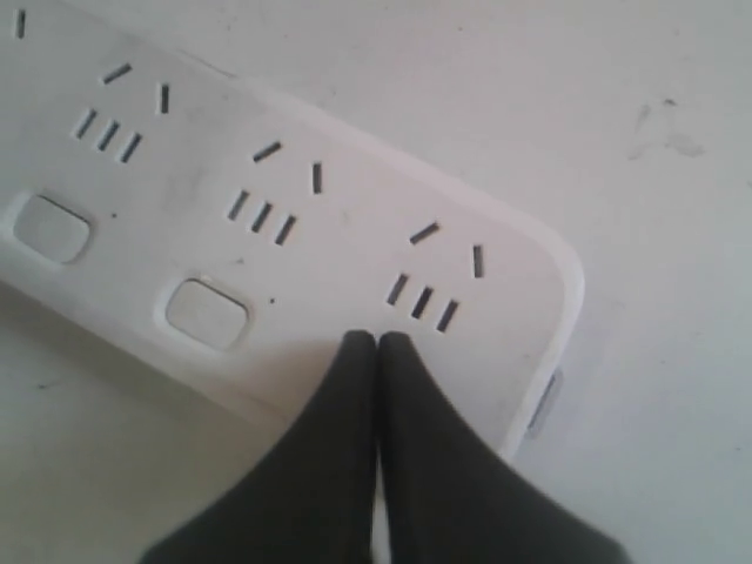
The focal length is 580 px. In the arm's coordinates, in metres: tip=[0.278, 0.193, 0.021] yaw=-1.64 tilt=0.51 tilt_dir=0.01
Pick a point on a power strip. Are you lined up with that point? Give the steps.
Power strip: at (330, 200)
Going straight down, the gripper lands at: (373, 401)
Error right in the image ≈ -0.010 m
Error up in the image ≈ 0.045 m
Image right, in the arm's axes = (cos(yaw), sin(yaw)) = (cos(-1.64), sin(-1.64)) = (-0.069, -0.998)
Image up, in the arm's axes = (-sin(yaw), cos(yaw)) = (0.998, -0.069)
Move = error right × image right + error up × image up = -0.010 × (-0.069, -0.998) + 0.045 × (0.998, -0.069) = (0.046, 0.007) m
New position = tip + move = (0.278, 0.193) + (0.046, 0.007) = (0.324, 0.200) m
Length of the move = √(0.046² + 0.007²) = 0.047 m
Lined up (within 0.02 m)? 0.047 ≥ 0.02, so no
